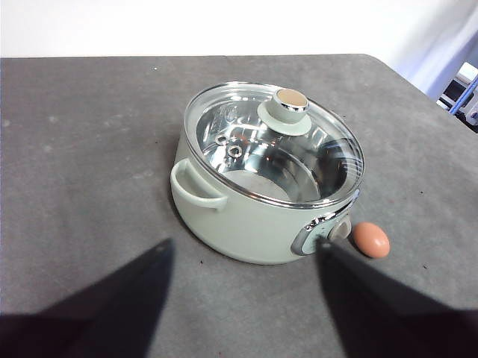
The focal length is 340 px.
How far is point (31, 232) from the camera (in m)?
0.404
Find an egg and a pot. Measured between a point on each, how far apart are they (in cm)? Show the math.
Egg: at (372, 242), depth: about 49.9 cm
Pot: at (267, 171), depth: about 54.2 cm
Offset across the image: about 18.3 cm
Depth offset = 54.2 - 49.9 = 4.3 cm
Straight-line distance = sqrt(offset across the image^2 + depth offset^2) = sqrt(18.3^2 + 4.3^2) = 18.8 cm
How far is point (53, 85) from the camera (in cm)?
60.2
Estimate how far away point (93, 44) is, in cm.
68.8
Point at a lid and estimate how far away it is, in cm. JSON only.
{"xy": [274, 145], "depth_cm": 51.6}
